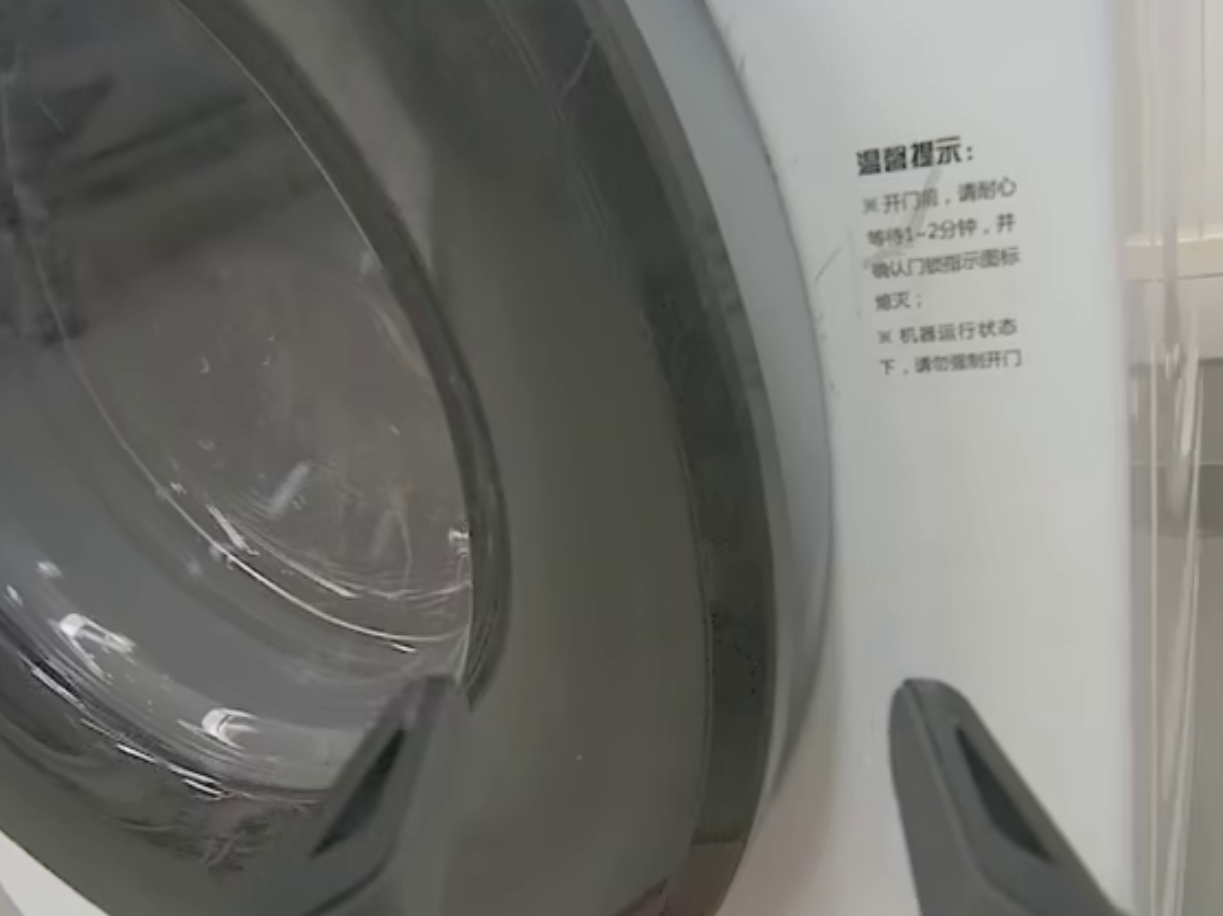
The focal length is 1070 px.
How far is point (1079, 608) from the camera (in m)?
0.254
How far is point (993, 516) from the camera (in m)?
0.252
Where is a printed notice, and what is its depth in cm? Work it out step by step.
Position in the image: (941, 204)
Edge pixels: (939, 136), (944, 379)
Size in pixels = √((944 − 939)² + (379 − 136)²) = 243 px
Real size ≈ 5.2 cm
Depth = focal length × real size / size in pixels = 1070 × 5.2 / 243 = 22.9 cm
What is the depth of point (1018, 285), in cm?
22.4
